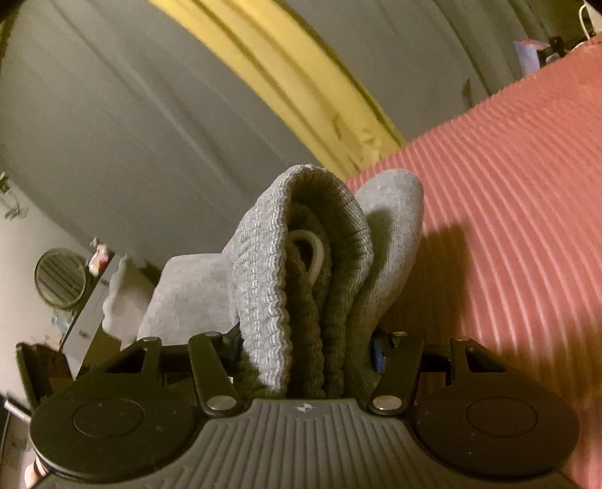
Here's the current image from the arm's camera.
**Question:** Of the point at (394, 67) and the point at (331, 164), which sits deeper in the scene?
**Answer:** The point at (331, 164) is further.

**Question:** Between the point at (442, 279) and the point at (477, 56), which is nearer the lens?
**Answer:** Pretty sure it's the point at (442, 279).

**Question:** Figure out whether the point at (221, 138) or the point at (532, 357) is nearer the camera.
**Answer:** Looks like the point at (532, 357).

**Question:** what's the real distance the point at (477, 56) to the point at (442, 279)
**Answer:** 1201 millimetres

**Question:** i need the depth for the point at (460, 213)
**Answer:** Roughly 256 millimetres.

